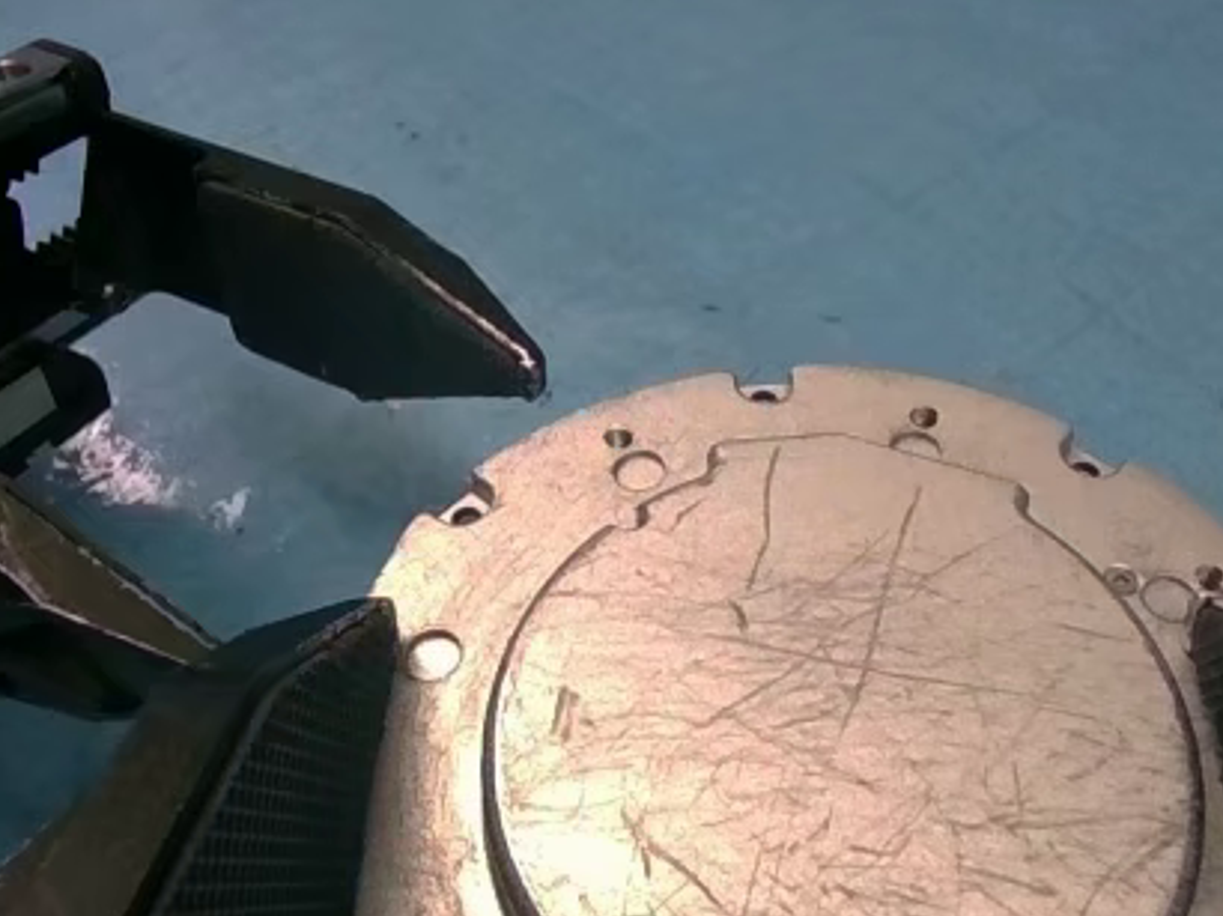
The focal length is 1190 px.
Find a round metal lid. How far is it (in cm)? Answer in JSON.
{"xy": [803, 875], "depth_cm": 8.3}
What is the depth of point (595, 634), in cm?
9.9
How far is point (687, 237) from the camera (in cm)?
22.2
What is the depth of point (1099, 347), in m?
0.187
